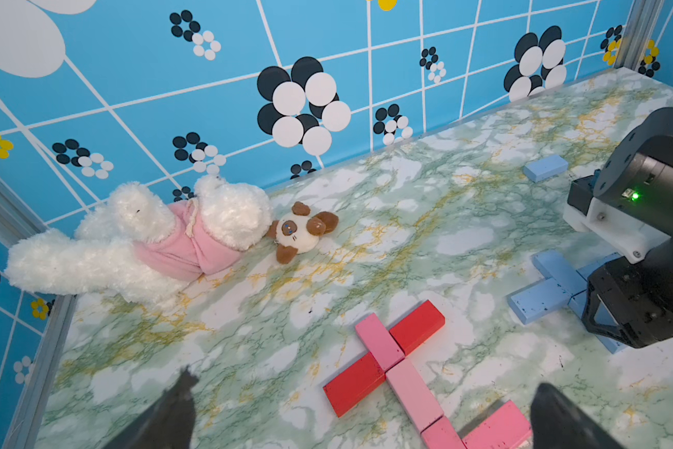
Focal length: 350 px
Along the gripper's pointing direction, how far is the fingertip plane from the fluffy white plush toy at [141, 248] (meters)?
Approximately 0.28 m.
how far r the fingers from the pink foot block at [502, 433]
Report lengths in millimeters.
Approximately 296 mm.
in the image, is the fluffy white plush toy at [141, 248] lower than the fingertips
No.
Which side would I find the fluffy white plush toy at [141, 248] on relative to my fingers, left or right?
Left.
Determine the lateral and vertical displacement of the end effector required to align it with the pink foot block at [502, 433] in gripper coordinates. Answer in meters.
0.13 m to the right, 0.23 m down.
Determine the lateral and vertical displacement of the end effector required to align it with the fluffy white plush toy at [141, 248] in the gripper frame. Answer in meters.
0.25 m to the left, 0.14 m down.
